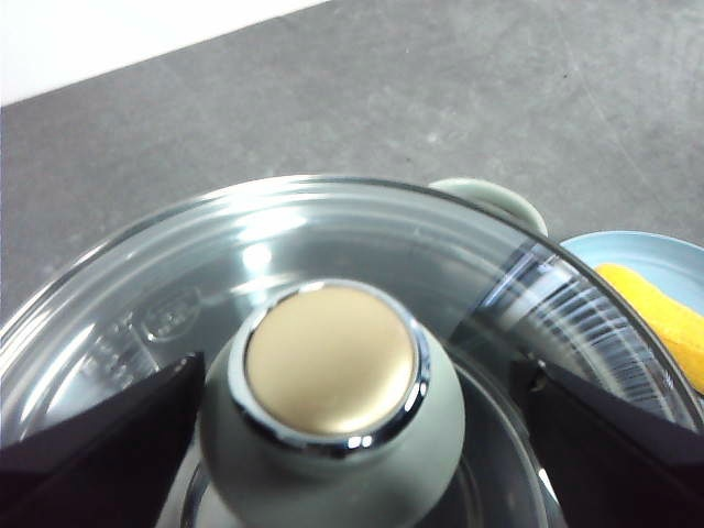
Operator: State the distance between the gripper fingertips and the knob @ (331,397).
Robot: I'd put it at 27 mm.
